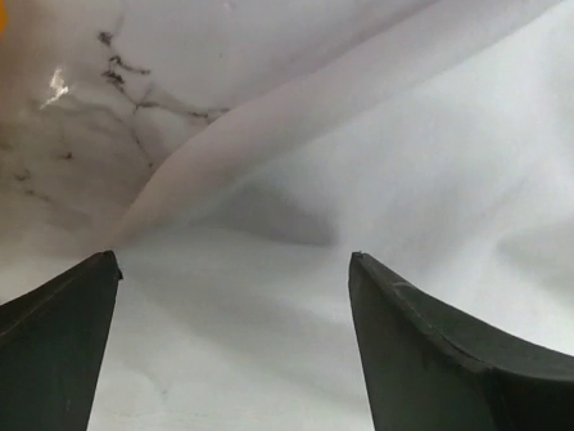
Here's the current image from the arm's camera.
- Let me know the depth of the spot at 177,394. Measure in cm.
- 18.8 cm.
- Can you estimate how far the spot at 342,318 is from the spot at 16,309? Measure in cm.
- 11.3 cm.
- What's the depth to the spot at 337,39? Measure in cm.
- 13.2 cm.
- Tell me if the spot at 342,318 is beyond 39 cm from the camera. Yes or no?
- No.
